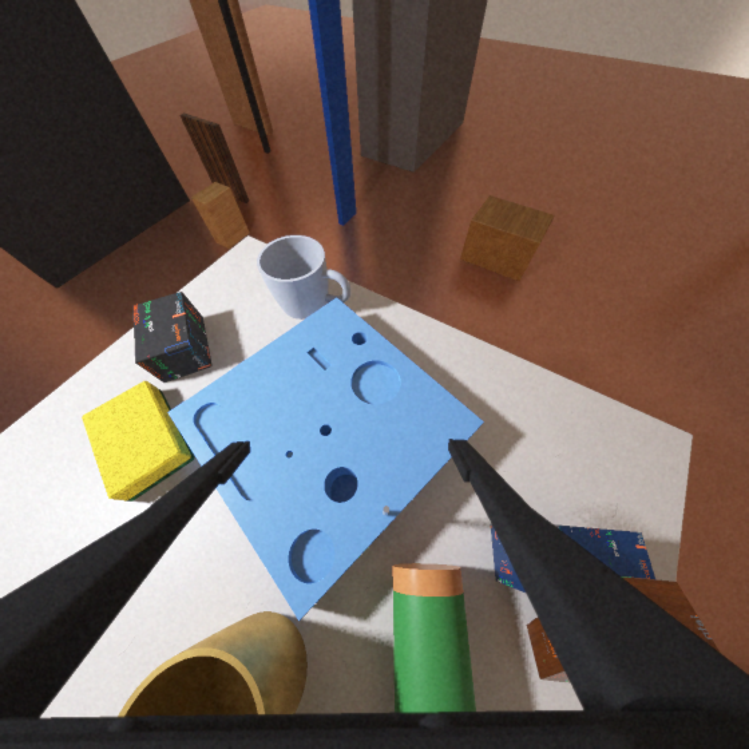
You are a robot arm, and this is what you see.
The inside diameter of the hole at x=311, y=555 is 1.4 inches.
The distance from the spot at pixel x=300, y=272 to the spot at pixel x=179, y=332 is 6.4 inches.
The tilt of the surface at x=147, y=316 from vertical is 90°.
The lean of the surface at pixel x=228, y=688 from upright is 90°.
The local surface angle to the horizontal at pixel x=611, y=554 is 0°.
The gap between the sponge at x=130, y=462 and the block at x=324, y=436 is 0.4 inches.
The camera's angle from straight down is 29°.
